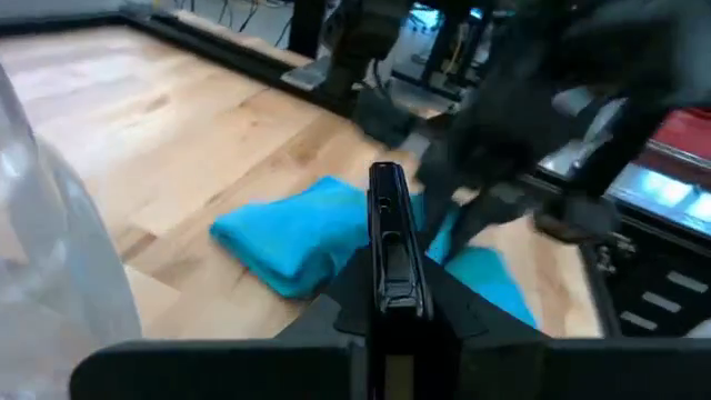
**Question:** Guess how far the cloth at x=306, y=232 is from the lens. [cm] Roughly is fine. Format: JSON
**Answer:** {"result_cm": 27}

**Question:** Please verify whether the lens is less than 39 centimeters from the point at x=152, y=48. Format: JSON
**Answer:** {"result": false}

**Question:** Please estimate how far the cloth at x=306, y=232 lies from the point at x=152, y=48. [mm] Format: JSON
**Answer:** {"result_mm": 468}

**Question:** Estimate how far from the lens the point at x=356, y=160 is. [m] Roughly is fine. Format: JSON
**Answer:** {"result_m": 0.45}

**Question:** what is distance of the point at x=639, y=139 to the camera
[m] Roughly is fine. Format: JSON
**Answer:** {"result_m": 0.41}

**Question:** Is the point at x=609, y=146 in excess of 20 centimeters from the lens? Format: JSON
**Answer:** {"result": true}

